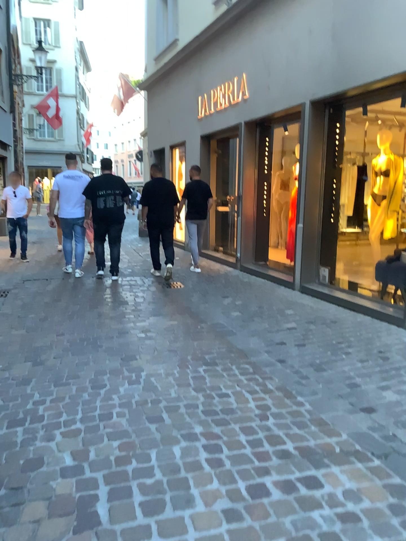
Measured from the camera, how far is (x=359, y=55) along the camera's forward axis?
4.49m

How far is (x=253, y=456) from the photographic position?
2180 mm

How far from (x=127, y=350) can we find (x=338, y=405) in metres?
1.69

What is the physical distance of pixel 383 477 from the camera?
6.77 feet

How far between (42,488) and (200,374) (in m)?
1.48

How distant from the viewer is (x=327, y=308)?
184 inches

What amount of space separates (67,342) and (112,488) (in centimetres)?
206

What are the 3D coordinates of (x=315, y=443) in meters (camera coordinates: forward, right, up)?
(2.33, 0.58, -0.93)

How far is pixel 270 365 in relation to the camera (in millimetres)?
3404

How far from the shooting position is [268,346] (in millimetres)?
3828

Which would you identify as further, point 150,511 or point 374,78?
point 374,78

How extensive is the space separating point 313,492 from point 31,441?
4.55ft

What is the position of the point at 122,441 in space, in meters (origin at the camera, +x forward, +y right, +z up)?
(2.27, -0.40, -0.89)

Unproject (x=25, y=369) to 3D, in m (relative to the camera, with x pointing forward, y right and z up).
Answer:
(3.23, -1.27, -0.76)

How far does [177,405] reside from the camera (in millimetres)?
2705

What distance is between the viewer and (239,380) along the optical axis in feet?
10.2

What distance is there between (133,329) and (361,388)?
2077 millimetres

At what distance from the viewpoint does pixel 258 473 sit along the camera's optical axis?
6.72ft

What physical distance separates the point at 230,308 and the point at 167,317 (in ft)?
2.41
